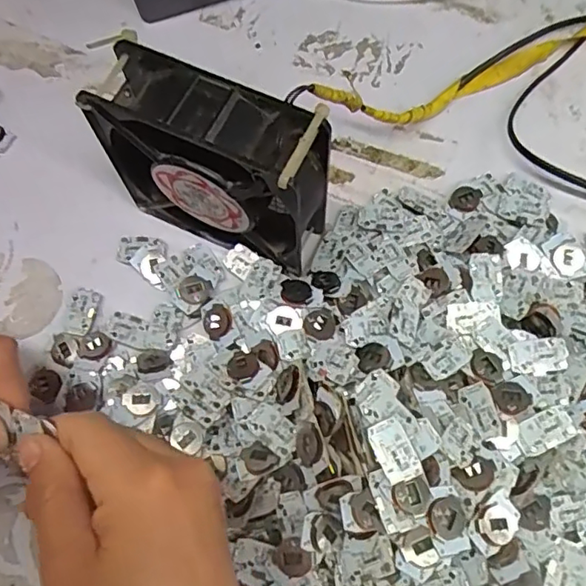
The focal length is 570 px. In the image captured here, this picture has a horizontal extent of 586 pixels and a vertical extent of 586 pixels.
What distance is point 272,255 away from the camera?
0.346m

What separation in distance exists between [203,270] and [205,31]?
7.96 inches

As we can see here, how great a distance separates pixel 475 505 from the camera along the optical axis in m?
0.281

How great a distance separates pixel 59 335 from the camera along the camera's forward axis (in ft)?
1.134

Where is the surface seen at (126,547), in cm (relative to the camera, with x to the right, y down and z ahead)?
(-6.1, 9.2, 20.8)

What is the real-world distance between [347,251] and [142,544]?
0.679 feet

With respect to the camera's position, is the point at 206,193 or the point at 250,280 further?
the point at 250,280

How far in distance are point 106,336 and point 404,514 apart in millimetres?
196

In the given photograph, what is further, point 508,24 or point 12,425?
point 508,24

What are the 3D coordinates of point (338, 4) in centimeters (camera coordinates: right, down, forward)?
(3.4, -22.0, 43.1)

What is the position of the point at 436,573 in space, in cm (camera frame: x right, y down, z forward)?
(6.7, 13.1, 27.0)

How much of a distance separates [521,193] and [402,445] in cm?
19.0

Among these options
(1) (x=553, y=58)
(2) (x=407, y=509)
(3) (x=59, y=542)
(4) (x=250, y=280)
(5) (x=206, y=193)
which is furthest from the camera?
(1) (x=553, y=58)

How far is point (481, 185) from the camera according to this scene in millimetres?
373

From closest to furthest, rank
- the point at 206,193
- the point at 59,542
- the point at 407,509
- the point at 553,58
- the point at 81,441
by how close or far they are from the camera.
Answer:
the point at 59,542 → the point at 81,441 → the point at 407,509 → the point at 206,193 → the point at 553,58

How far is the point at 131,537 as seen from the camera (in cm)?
20.8

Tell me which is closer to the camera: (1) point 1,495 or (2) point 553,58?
(1) point 1,495

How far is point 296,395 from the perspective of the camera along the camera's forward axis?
0.979 feet

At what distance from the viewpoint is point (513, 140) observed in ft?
1.249

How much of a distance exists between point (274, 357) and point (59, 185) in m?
0.201

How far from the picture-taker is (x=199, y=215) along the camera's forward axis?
0.334 metres

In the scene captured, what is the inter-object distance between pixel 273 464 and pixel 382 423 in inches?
2.43

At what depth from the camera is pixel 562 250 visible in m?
0.342
